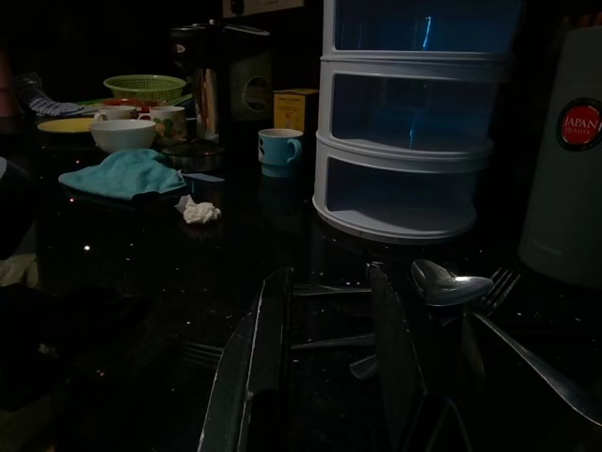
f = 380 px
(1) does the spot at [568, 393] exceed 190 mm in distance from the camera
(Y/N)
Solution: Y
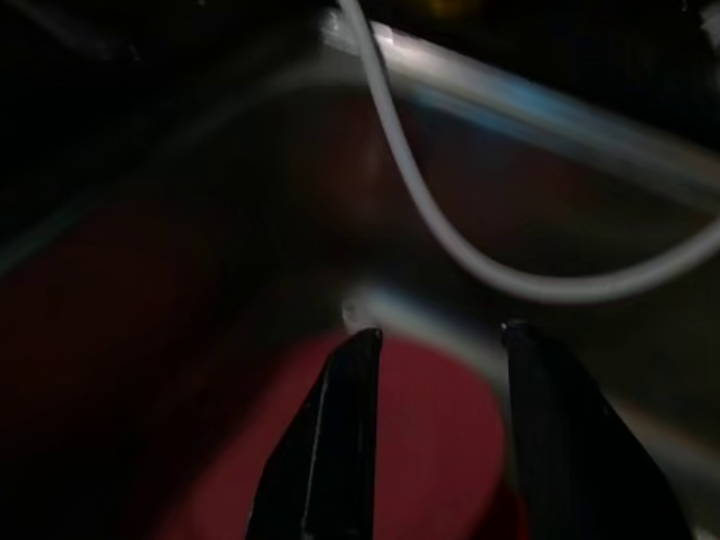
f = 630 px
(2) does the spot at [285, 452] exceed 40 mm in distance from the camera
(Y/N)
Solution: Y
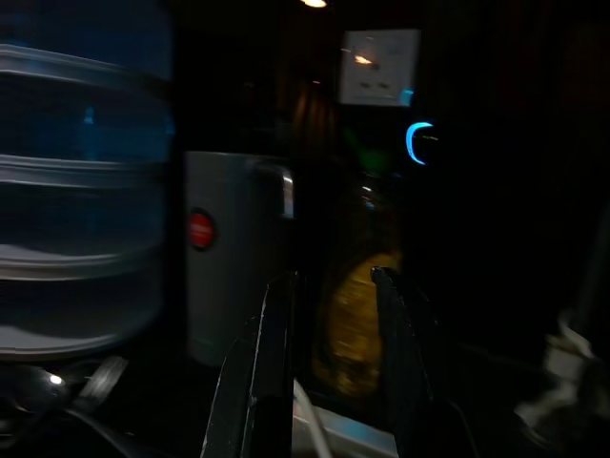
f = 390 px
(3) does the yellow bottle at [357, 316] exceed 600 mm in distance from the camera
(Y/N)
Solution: N
